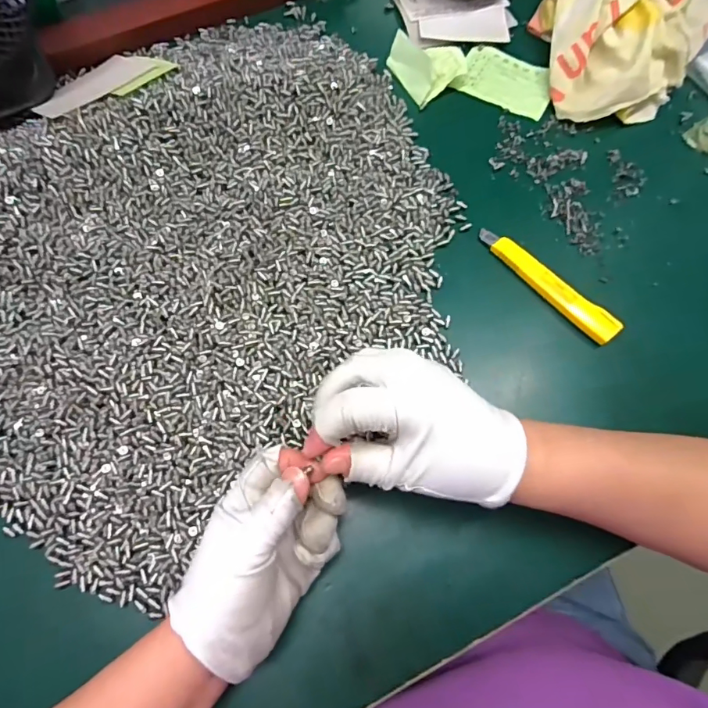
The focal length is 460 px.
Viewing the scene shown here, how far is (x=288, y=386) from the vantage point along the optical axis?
13.30 inches

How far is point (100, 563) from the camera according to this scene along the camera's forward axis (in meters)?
0.292

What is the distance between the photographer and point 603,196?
16.57 inches

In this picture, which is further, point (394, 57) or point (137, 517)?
point (394, 57)

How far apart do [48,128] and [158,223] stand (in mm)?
121

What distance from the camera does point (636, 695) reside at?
261 millimetres

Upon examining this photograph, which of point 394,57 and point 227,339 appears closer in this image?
point 227,339

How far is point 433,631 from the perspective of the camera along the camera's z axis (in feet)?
0.981

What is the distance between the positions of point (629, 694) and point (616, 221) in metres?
0.339

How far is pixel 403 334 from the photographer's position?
0.365 metres

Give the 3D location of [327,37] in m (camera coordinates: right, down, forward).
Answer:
(-0.030, -0.326, 0.469)

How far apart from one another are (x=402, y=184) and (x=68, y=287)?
0.979 feet

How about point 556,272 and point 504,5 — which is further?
point 504,5

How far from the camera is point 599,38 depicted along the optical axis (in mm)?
429

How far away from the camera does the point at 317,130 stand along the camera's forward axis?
0.422m

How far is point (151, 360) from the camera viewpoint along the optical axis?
333 millimetres

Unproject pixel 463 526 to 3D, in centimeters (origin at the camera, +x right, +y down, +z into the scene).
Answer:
(7.3, 11.8, 32.5)

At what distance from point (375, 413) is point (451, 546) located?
0.138 m

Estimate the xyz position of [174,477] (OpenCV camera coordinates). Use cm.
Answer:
(-12.5, 8.6, 30.7)

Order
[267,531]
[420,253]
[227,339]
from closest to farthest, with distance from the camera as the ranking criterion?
1. [267,531]
2. [227,339]
3. [420,253]

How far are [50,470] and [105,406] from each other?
0.059 metres

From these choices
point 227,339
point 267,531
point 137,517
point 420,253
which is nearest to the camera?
point 267,531

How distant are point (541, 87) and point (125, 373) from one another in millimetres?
458
